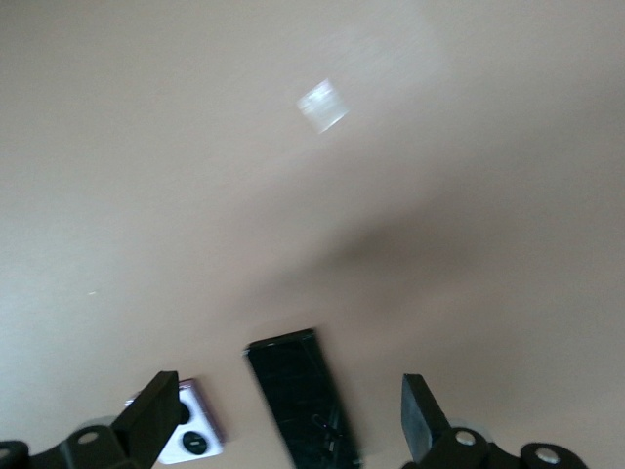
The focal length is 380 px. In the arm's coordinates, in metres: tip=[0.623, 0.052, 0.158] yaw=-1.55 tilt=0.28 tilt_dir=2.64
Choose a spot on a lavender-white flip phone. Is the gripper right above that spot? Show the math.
Lavender-white flip phone: at (186, 435)
Going straight down, the gripper lands at: (330, 249)
Gap right in the image ≈ -0.148 m
Gap up in the image ≈ -0.201 m
Image right, in the arm's axes = (cos(yaw), sin(yaw)) = (cos(-1.55), sin(-1.55)) = (0.021, -1.000)
Image up, in the arm's axes = (-sin(yaw), cos(yaw)) = (1.000, 0.021)
Move = gap right × image right + gap up × image up = -0.148 × (0.021, -1.000) + (-0.201) × (1.000, 0.021) = (-0.204, 0.144) m
Target = tip + move = (0.623, 0.052) + (-0.204, 0.144) = (0.419, 0.196) m
Length of the move = √((-0.204)² + 0.144²) = 0.250 m
Lined up (within 0.02 m)? 0.250 ≥ 0.02, so no
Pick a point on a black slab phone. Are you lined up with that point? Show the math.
Black slab phone: at (303, 397)
Going straight down, the gripper lands at: (330, 249)
Gap right in the image ≈ -0.025 m
Gap up in the image ≈ -0.144 m
Image right, in the arm's axes = (cos(yaw), sin(yaw)) = (cos(-1.55), sin(-1.55)) = (0.021, -1.000)
Image up, in the arm's axes = (-sin(yaw), cos(yaw)) = (1.000, 0.021)
Move = gap right × image right + gap up × image up = -0.025 × (0.021, -1.000) + (-0.144) × (1.000, 0.021) = (-0.145, 0.022) m
Target = tip + move = (0.623, 0.052) + (-0.145, 0.022) = (0.478, 0.074) m
Length of the move = √((-0.145)² + 0.022²) = 0.147 m
Lined up (within 0.02 m)? 0.147 ≥ 0.02, so no
